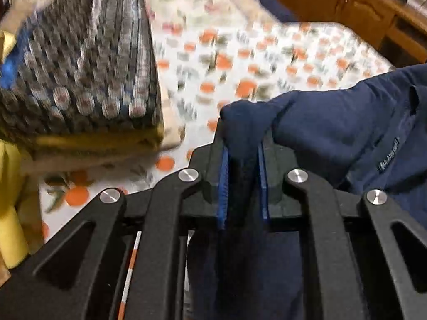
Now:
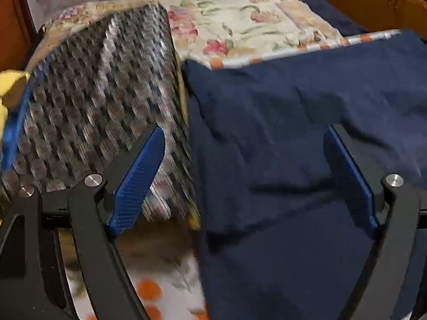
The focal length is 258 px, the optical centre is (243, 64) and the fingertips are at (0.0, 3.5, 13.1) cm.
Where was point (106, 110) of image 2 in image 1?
[97, 49]
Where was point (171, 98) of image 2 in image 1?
[147, 44]
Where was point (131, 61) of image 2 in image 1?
[115, 16]
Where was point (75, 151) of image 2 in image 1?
[70, 77]
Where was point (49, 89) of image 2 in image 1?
[46, 32]
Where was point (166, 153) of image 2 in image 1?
[144, 75]
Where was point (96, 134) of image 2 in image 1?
[87, 65]
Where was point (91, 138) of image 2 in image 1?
[83, 69]
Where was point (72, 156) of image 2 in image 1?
[67, 81]
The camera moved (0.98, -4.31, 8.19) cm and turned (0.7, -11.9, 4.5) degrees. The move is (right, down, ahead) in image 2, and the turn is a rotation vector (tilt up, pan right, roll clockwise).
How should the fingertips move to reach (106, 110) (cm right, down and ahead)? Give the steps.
Same point in image 1: (97, 49)
Lens distortion: too large to triangulate
Depth ≈ 19.4 cm
Right of the camera ≈ -11.5 cm
Down from the camera ≈ 3.9 cm
Offset = (right, down, depth) - fingertips = (-11.5, 3.9, 19.4) - (0.0, 3.5, 13.1) = (-11.5, 0.4, 6.3) cm
Is that point where the fingertips would close? no
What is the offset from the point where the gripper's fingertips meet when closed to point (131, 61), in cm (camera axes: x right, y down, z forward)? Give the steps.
Same point in image 1: (115, 16)
Lens distortion: too large to triangulate
Depth ≈ 24.4 cm
Right of the camera ≈ -11.4 cm
Down from the camera ≈ -0.3 cm
Offset = (right, down, depth) - fingertips = (-11.4, -0.3, 24.4) - (0.0, 3.5, 13.1) = (-11.4, -3.8, 11.3) cm
Is that point where the fingertips would close? no
